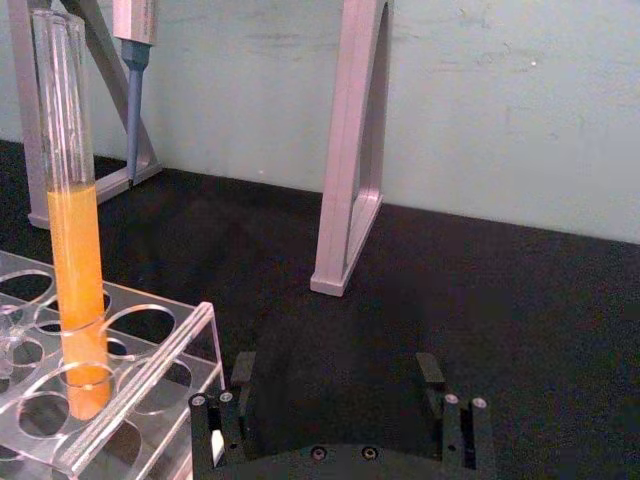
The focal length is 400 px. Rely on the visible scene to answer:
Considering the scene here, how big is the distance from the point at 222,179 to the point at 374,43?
28.3cm

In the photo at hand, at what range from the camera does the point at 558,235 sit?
1.285ft

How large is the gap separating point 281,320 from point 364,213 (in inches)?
5.86

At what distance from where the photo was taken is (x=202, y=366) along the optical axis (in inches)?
7.60

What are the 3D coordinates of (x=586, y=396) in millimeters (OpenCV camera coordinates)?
(157, 91, 228)

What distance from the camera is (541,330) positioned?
274 mm

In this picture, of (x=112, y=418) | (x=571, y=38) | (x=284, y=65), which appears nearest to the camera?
(x=112, y=418)

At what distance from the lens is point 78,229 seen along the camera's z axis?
0.546 feet

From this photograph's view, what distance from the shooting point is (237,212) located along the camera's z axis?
408 mm

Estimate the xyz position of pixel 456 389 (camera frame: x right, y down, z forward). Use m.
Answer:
(0.081, 0.088, 0.230)

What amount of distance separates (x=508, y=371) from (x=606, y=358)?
71mm

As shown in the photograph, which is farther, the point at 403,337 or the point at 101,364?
the point at 403,337

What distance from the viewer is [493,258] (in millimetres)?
352

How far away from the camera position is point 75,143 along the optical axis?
0.160 meters

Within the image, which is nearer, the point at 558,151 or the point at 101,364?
the point at 101,364

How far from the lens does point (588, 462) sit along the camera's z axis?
0.641 feet

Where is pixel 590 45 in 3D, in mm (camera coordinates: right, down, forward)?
(227, -162, 325)

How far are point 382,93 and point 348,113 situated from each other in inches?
3.70

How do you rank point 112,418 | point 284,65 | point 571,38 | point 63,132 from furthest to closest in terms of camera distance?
1. point 284,65
2. point 571,38
3. point 63,132
4. point 112,418

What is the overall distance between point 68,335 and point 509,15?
0.390m

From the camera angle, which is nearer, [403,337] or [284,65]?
[403,337]

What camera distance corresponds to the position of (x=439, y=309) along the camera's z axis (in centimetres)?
29.0

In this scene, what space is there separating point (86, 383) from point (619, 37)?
0.432m
